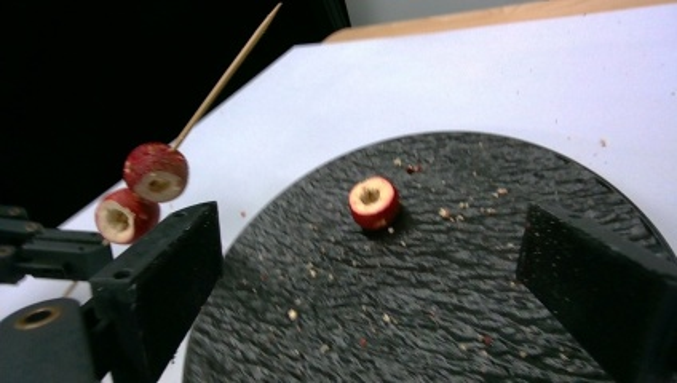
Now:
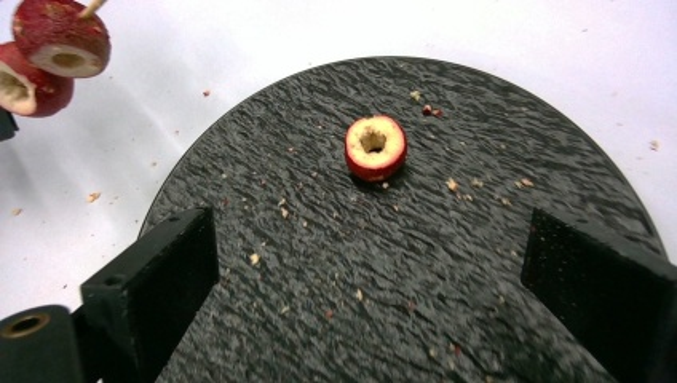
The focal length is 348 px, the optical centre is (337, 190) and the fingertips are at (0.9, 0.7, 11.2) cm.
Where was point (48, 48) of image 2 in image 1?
[147, 175]
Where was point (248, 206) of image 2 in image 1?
[282, 276]
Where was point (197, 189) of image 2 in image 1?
[240, 273]
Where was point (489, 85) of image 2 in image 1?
[450, 137]
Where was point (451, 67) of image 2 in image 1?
[418, 136]
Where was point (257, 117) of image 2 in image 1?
[282, 211]
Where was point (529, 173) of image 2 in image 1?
[502, 185]
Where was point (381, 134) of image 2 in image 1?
[375, 189]
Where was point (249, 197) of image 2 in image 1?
[283, 268]
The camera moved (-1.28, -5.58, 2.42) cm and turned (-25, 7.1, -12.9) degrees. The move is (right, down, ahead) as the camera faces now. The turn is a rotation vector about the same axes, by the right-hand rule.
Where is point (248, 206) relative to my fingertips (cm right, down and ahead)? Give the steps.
In image 1: (282, 276)
Lens distortion: small
Corrected for the turn = (282, 276) rotated by (25, -7.1, 12.9) degrees = (236, 103)
Disparity in y = 103 - 206 = -103 px
Pixels from centre = 103 - 190 = -87 px
Depth = (focal length * move down - pixels from centre * move ahead) / disparity = (348 * (-5.58) - (-87) * 2.42) / (-103) = (-1941.84 - (-210.54)) / (-103) = -1731.3 / (-103) = 16.8 cm
Right of the camera = (x - centre x) * depth / focal length = (248 - 337) * 16.8 / 348 = -4.3 cm
Down from the camera = (y - centre y) * depth / focal length = (206 - 190) * 16.8 / 348 = 0.8 cm
From the fingertips = (right, down, depth) - fingertips = (-4.3, 0.8, 16.8) - (0.9, 0.7, 11.2) = (-5.2, 0.1, 5.6) cm
Would the fingertips close on that exact spot? no
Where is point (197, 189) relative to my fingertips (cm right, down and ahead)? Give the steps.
In image 1: (240, 273)
Lens distortion: small
Corrected for the turn = (240, 273) rotated by (25, -7.1, 12.9) degrees = (191, 90)
Disparity in y = 90 - 189 = -99 px
Pixels from centre = 90 - 190 = -100 px
Depth = (focal length * move down - pixels from centre * move ahead) / disparity = (348 * (-5.58) - (-100) * 2.42) / (-99) = (-1941.84 - (-242)) / (-99) = -1699.84 / (-99) = 17.2 cm
Right of the camera = (x - centre x) * depth / focal length = (197 - 337) * 17.2 / 348 = -6.9 cm
Down from the camera = (y - centre y) * depth / focal length = (189 - 190) * 17.2 / 348 = 0.0 cm
From the fingertips = (right, down, depth) - fingertips = (-6.9, 0.0, 17.2) - (0.9, 0.7, 11.2) = (-7.8, -0.7, 6.0) cm
Would the fingertips close on that exact spot? no
